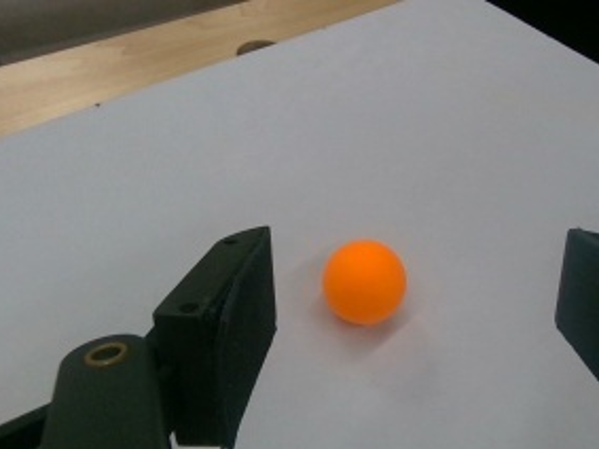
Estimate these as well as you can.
> Not the length, the width: how wide is the ball? Report lengths in mm. Just the number.
38
> Quick one: depth of the ball? Report lengths in mm. Just the number.
206
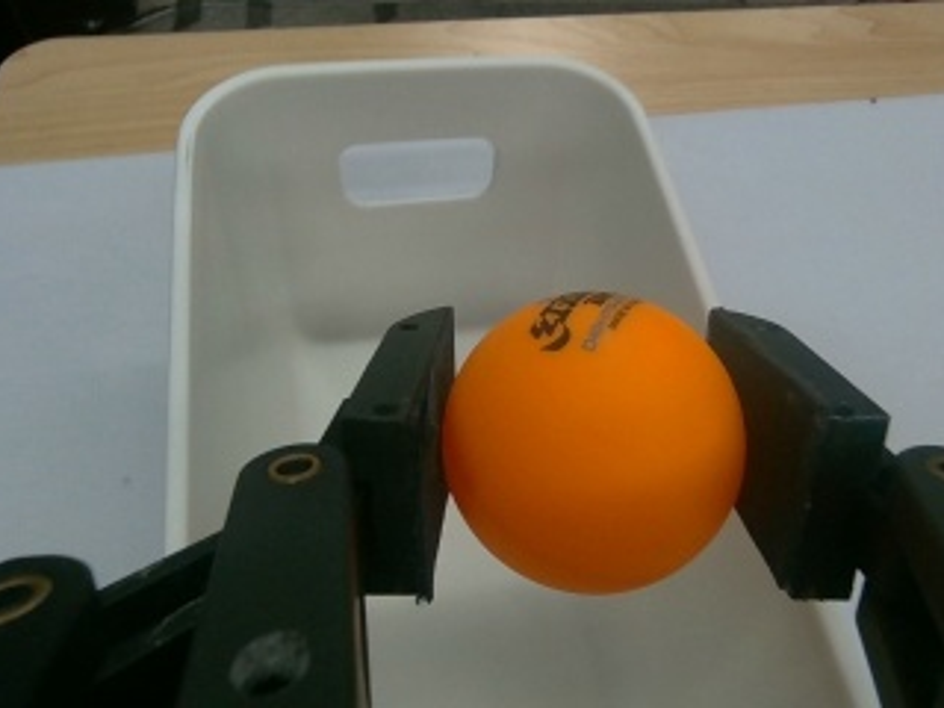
> Not the length, the width: how wide is the orange ping-pong ball? Report lengths in mm. Just the number.
40
> Quick one: depth of the orange ping-pong ball? Report lengths in mm. Just the number.
77
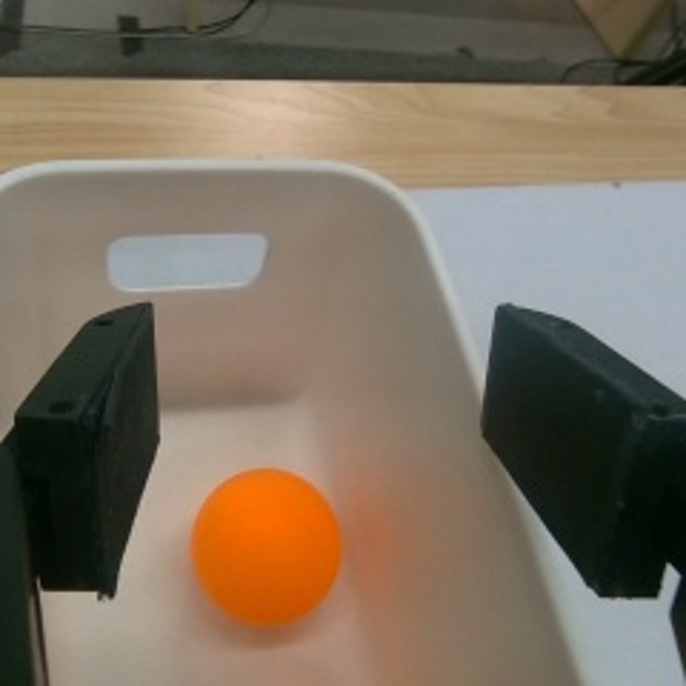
> Not the length, the width: how wide is the orange ball? Report lengths in mm. Just the number.
41
> Quick one: depth of the orange ball? Report lengths in mm. Just the number.
165
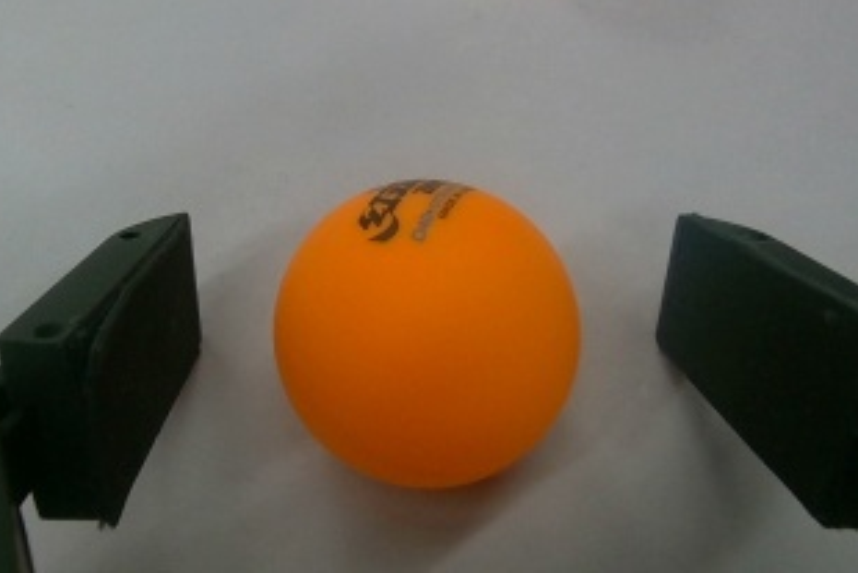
> Quick one: depth of the ball? Report lengths in mm. Just the number.
64
